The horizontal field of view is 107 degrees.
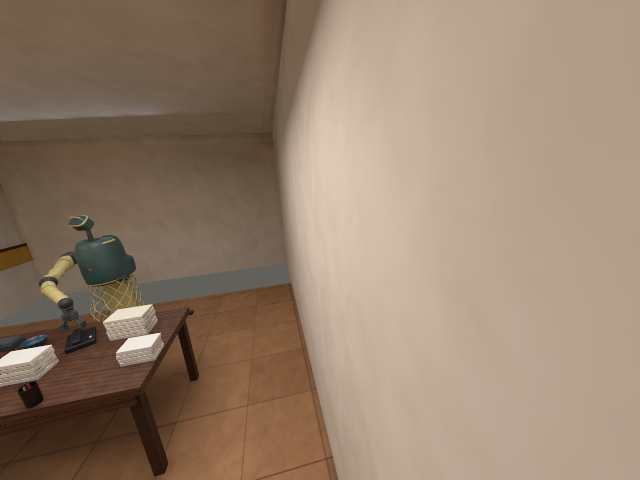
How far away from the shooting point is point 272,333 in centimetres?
317.1

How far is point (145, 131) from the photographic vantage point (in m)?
4.13

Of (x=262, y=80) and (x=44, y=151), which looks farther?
(x=44, y=151)

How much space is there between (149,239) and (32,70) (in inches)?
143.29

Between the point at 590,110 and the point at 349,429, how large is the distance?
130.8 cm

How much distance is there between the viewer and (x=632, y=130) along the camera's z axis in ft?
0.49

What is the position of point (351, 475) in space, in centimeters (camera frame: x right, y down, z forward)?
(15.3, 114.2, 115.0)

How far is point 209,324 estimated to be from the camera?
136.77 inches

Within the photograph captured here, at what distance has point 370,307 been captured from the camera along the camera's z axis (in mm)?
633

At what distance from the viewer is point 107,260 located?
100.78 inches

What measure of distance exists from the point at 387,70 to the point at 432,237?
0.30 m

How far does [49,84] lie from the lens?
6.977 feet

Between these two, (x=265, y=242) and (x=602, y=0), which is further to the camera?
(x=265, y=242)

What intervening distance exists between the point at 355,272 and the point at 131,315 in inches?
84.51

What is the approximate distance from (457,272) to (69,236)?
22.068 feet

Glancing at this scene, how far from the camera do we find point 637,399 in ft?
0.53

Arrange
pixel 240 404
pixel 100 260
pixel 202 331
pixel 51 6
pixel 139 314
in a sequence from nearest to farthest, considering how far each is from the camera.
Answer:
pixel 51 6 → pixel 139 314 → pixel 240 404 → pixel 100 260 → pixel 202 331

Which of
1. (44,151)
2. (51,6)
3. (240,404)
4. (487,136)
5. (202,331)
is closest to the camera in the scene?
(487,136)

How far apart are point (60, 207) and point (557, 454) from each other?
678.5 cm

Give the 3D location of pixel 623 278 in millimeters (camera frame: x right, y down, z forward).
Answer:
(207, 26, 161)

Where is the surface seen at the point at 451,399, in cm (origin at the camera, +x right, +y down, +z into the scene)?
(19.6, 23.7, 35.3)

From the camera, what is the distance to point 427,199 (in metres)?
0.35

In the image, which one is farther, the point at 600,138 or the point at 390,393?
the point at 390,393
